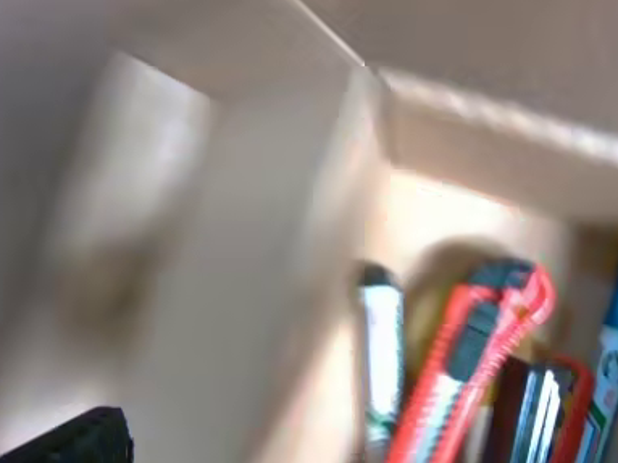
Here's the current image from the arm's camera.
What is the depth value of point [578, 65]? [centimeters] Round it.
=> Approx. 24 cm
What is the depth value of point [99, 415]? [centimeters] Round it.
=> Approx. 9 cm
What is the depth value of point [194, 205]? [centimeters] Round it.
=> Approx. 26 cm
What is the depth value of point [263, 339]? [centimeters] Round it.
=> Approx. 25 cm
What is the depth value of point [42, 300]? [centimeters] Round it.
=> Approx. 27 cm
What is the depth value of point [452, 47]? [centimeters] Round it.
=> Approx. 25 cm
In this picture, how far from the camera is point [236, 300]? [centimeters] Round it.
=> Approx. 25 cm
